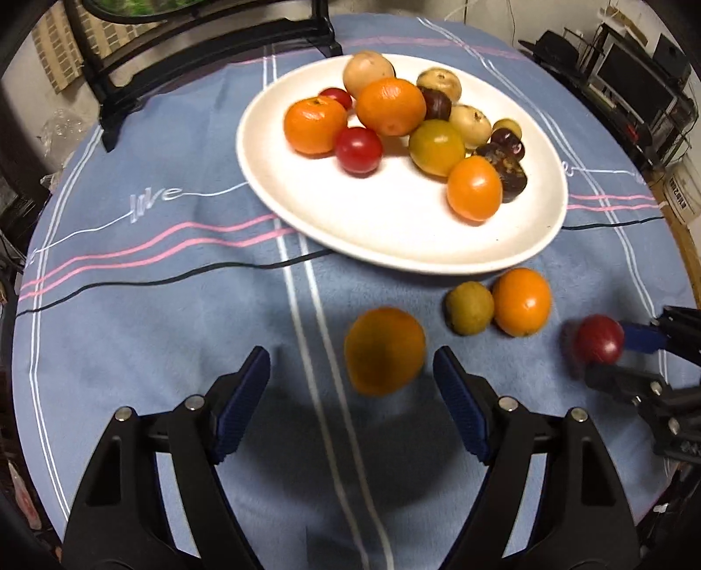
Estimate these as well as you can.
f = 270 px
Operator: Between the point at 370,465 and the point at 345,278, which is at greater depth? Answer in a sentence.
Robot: The point at 345,278, it's more distant.
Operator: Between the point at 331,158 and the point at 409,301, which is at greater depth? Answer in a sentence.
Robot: The point at 331,158, it's more distant.
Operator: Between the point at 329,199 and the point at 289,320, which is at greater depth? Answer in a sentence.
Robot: The point at 329,199, it's more distant.
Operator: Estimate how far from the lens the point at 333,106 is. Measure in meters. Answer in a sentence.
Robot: It's 0.155 m away.
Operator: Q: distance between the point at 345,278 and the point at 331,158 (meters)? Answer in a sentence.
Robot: My estimate is 0.091 m.
